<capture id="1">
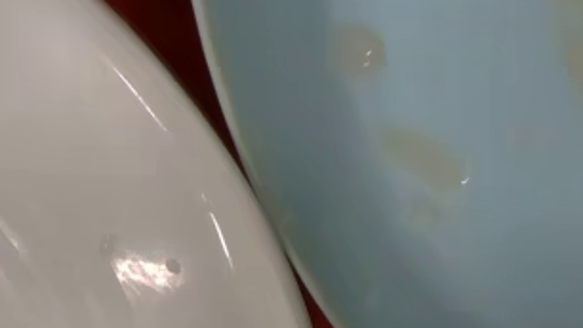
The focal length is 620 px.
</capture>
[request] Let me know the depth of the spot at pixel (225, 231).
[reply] 104mm
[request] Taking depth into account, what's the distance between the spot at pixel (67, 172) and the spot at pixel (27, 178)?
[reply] 7mm
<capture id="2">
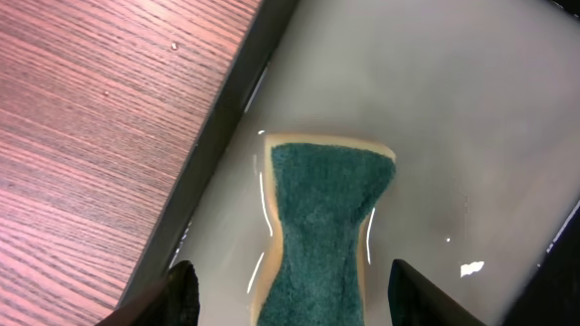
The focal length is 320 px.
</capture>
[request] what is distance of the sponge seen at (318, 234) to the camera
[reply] 130mm
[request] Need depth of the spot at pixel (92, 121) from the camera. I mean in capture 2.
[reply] 151mm
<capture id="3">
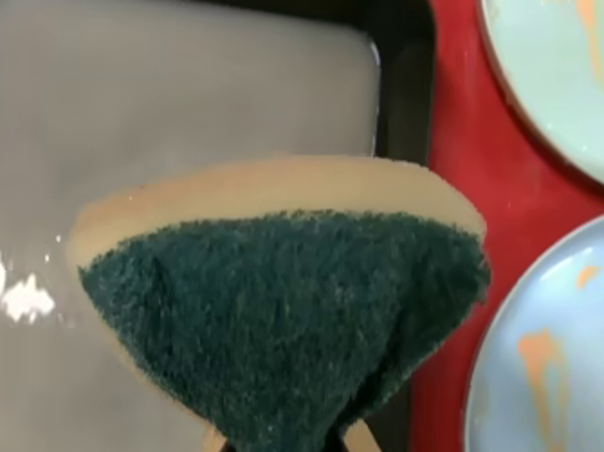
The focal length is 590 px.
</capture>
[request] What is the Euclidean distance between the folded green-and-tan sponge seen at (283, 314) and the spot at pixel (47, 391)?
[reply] 174mm
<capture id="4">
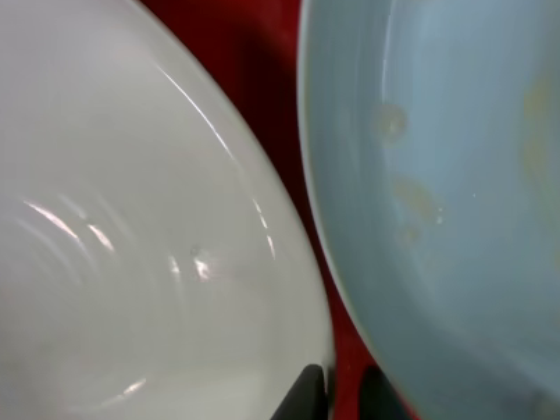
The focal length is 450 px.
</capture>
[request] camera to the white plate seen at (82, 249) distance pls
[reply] 127mm
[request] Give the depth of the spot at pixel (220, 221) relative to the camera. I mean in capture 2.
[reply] 157mm
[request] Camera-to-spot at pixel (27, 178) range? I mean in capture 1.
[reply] 107mm
